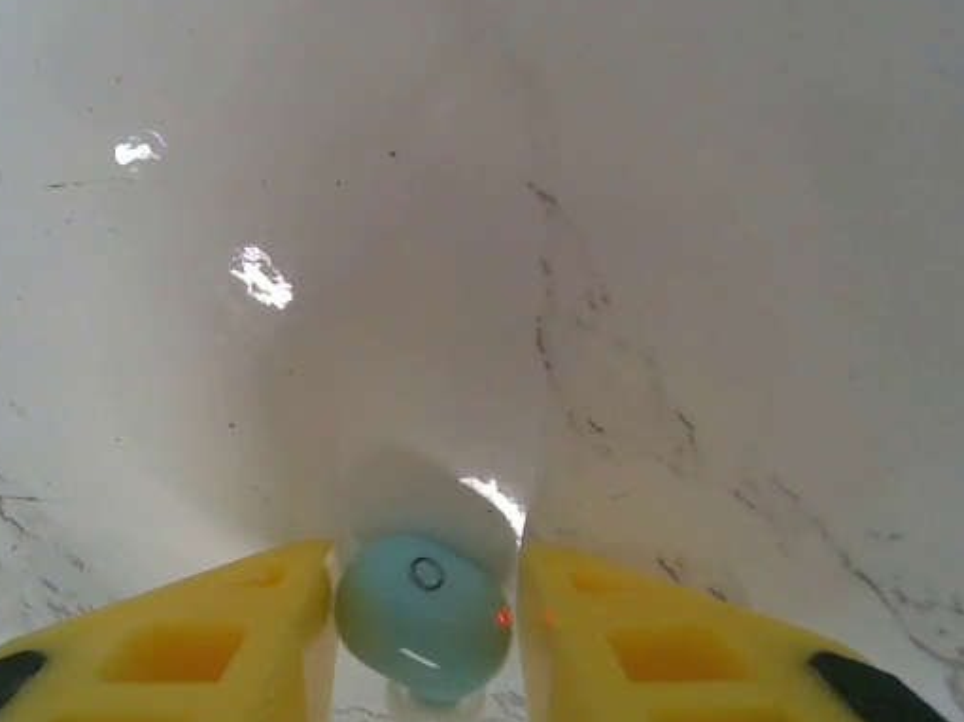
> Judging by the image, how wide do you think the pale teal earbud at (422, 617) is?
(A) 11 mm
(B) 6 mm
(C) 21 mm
(C)
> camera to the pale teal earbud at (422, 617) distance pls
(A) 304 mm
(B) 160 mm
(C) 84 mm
(C)
